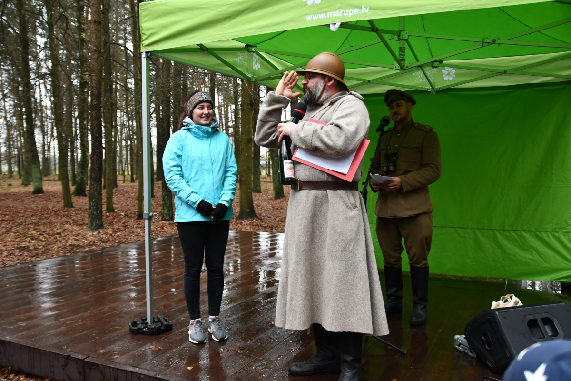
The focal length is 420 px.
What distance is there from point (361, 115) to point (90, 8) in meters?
8.65

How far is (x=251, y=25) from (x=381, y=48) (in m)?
2.59

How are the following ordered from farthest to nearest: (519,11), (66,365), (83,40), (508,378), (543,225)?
(83,40) > (543,225) > (519,11) > (66,365) > (508,378)

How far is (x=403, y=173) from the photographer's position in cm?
369

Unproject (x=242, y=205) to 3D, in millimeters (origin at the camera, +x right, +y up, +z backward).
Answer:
(-1087, -390, -10656)

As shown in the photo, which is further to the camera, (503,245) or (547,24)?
(503,245)

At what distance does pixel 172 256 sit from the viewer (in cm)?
601

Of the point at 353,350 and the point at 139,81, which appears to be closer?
the point at 353,350

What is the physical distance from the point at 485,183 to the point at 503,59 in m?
1.38

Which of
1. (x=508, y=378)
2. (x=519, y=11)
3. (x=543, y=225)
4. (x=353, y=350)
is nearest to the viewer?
(x=508, y=378)

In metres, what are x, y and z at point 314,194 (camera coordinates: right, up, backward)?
(0.17, -0.02, -2.41)

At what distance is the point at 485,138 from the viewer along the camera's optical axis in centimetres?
495

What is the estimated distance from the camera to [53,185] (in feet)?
76.2

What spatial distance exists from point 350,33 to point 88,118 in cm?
897

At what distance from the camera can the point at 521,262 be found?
15.7ft

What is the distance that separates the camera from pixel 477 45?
3412 mm

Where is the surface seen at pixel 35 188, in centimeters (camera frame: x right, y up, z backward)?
(-966, 8, -1634)

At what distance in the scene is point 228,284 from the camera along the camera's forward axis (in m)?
4.64

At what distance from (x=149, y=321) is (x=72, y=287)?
171cm

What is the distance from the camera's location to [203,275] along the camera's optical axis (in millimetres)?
5117

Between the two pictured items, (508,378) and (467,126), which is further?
(467,126)

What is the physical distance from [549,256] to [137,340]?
4.32m

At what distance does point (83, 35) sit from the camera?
952 centimetres
